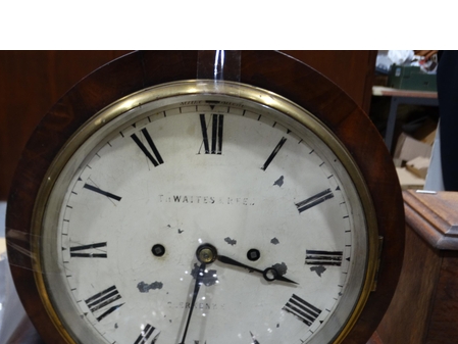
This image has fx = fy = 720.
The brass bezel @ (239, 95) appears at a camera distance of 48.3 cm.
